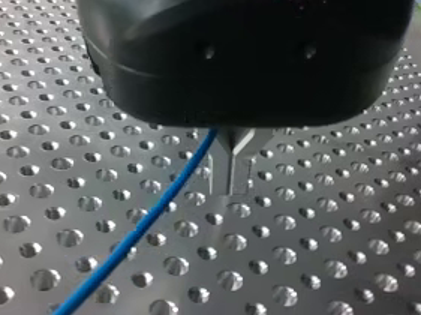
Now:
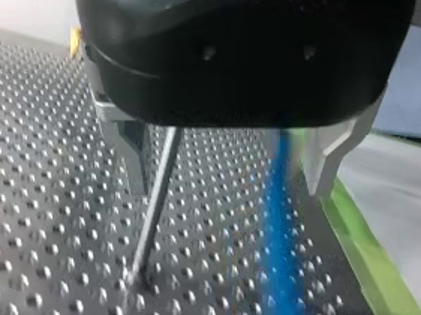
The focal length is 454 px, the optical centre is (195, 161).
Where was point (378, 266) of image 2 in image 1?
out of view
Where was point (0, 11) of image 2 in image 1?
out of view
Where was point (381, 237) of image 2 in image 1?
out of view
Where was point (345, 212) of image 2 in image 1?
out of view
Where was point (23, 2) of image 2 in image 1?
out of view
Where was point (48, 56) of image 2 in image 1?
out of view
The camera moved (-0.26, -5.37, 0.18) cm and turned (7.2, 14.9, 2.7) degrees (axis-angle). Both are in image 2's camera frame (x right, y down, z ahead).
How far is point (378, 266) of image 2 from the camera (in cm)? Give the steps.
In image 1: out of view, so can't triangulate
Depth by eye ~ 34.6 cm
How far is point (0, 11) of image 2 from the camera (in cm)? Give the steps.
In image 1: out of view, so can't triangulate
Depth by eye ~ 104.9 cm
